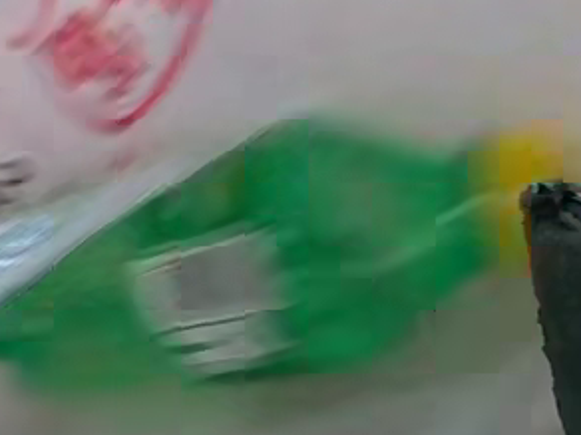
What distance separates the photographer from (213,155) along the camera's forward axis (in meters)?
0.14

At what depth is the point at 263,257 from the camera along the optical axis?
14.2 centimetres

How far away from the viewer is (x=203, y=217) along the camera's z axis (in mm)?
145

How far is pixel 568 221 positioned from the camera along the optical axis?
3.71 inches
